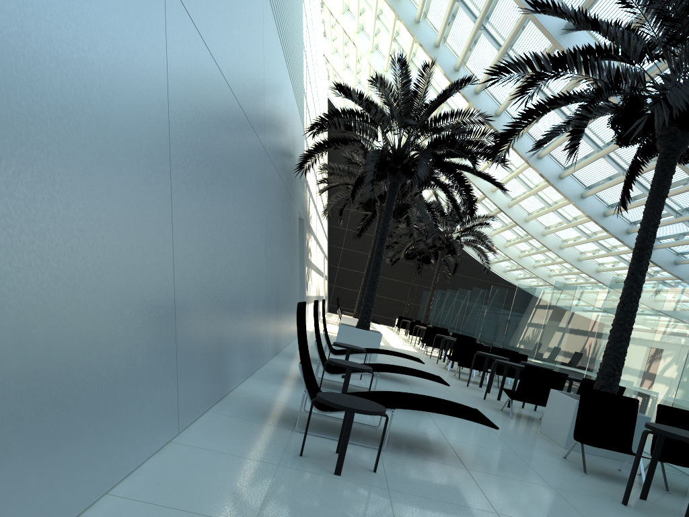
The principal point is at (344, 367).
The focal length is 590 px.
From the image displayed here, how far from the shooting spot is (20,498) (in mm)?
2301

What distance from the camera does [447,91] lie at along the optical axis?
39.0 feet

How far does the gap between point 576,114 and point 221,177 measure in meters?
4.05

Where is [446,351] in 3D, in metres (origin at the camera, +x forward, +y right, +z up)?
(17.74, 3.08, 0.48)

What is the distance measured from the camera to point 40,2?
2.44 metres

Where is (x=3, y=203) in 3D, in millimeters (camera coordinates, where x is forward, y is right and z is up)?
(2179, -1268, 609)

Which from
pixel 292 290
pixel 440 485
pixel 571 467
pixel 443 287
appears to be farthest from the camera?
pixel 443 287

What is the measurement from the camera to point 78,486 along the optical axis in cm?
280

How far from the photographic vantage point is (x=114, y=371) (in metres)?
3.23

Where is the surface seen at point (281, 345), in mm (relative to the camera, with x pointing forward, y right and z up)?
(11387, -1221, 441)

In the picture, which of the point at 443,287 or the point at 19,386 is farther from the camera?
the point at 443,287

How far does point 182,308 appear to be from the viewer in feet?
14.9

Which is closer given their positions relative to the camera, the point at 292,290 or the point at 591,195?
the point at 292,290

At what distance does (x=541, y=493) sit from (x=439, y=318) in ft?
83.3

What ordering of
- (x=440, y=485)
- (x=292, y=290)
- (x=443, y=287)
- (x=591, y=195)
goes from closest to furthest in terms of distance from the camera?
(x=440, y=485) < (x=292, y=290) < (x=591, y=195) < (x=443, y=287)

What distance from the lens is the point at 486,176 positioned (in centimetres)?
1340

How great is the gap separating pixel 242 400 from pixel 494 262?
3284 centimetres

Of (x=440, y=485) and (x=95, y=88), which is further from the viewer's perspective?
(x=440, y=485)

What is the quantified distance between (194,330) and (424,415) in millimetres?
3796

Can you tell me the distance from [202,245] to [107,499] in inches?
109

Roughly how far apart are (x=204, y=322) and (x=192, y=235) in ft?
2.66

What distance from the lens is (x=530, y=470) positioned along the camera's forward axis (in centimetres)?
596

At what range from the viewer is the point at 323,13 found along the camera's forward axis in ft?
88.8
